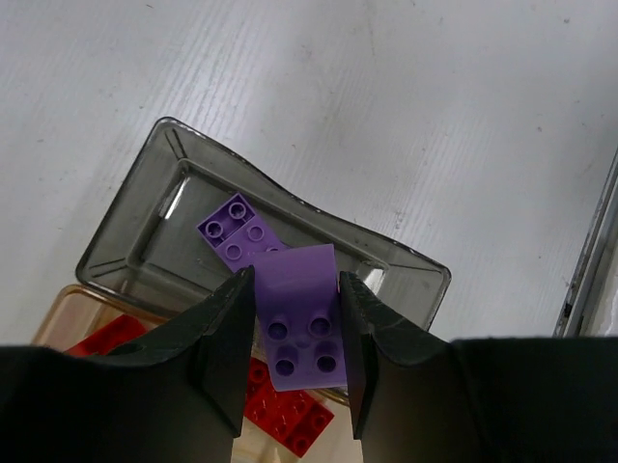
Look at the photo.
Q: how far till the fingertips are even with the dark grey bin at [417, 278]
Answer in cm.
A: ~5.9 centimetres
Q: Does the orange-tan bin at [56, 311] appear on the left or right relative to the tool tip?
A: left
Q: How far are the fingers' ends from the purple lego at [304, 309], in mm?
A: ~13 millimetres
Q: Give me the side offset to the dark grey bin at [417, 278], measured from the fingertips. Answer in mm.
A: 79 millimetres to the right
